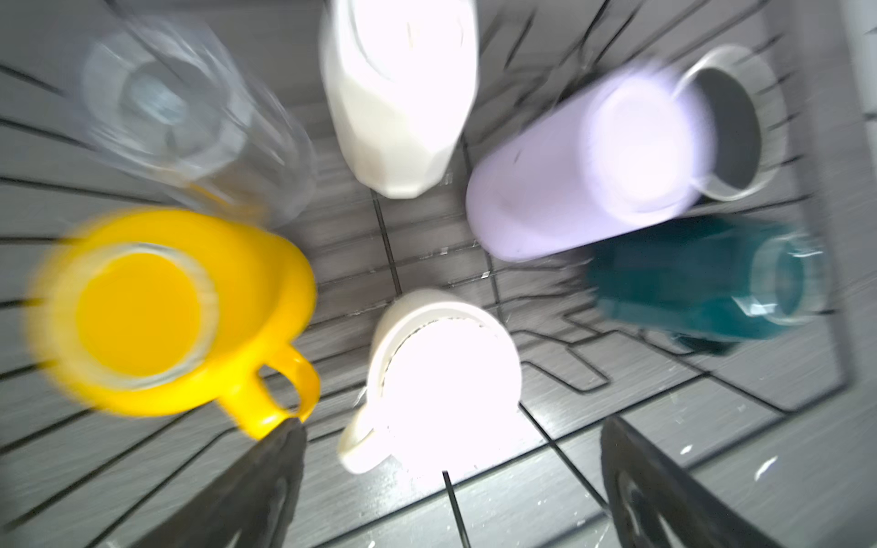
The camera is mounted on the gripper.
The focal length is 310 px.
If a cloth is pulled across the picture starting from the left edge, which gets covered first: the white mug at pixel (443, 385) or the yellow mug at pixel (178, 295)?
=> the yellow mug
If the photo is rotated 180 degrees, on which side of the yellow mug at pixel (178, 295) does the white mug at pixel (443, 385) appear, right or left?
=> left
